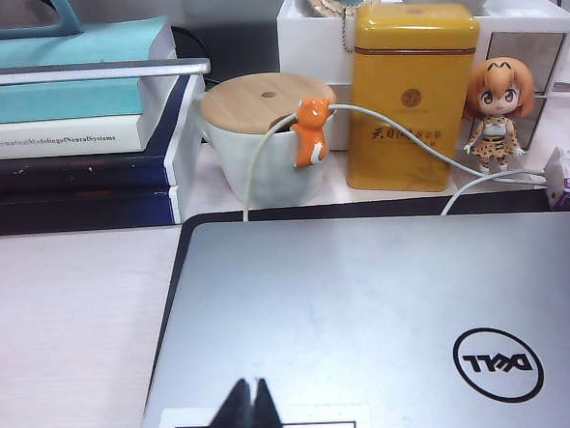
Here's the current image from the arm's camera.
point <550, 344> camera depth	20.9 centimeters
real distance point <550, 344> to point <555, 139>	29.2 centimeters
viewer distance to point <421, 214>	33.1 centimeters
distance camera to point <555, 139>	42.7 centimeters
nearer to lens (point <148, 194> / point <207, 364>)	point <207, 364>
viewer distance to point <216, 383>	20.2 centimeters
point <221, 402> depth estimate	19.5 centimeters
